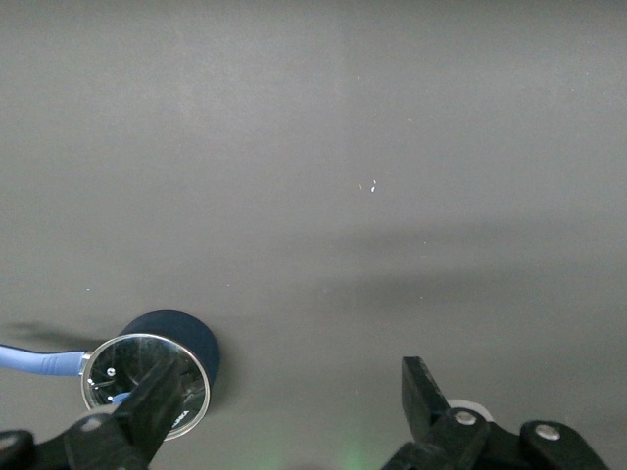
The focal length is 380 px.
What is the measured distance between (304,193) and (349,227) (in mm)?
82

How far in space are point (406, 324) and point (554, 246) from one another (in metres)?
0.25

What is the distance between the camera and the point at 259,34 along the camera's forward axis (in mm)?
484

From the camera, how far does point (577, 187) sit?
1.777 feet

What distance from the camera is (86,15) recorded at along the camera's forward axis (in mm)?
474

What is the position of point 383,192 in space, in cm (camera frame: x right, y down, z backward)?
(9.5, -6.6, -53.8)

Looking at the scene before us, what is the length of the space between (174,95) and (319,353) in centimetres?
43.1

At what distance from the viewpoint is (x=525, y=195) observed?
543 mm

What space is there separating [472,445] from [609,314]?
2.158ft

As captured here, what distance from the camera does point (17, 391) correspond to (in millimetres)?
605

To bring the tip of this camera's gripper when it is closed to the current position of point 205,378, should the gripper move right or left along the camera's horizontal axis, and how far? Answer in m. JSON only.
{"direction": "left", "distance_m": 0.142}

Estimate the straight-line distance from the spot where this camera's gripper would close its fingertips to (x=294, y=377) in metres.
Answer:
0.47

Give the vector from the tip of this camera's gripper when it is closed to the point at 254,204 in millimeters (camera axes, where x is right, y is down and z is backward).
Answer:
(-78, -112, -375)

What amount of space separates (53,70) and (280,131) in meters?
0.30

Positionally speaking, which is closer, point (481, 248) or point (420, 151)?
point (420, 151)

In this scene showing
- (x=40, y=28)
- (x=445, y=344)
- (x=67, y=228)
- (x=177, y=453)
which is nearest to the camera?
(x=40, y=28)

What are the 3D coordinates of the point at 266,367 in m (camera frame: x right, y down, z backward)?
(-0.079, 0.205, -0.605)

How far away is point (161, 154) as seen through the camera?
51.9 cm

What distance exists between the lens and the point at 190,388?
0.55 metres

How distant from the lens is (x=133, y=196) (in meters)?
0.53

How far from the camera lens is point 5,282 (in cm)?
56.0

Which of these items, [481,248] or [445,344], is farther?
[445,344]

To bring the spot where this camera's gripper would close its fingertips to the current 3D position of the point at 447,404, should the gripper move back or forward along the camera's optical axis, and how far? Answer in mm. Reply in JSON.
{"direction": "back", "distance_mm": 48}

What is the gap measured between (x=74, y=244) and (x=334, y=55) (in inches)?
17.81

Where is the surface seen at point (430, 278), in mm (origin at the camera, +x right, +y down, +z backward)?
(172, 59, -572)

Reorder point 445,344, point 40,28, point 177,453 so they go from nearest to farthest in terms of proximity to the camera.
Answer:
point 40,28
point 445,344
point 177,453

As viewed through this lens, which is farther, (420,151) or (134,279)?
(134,279)
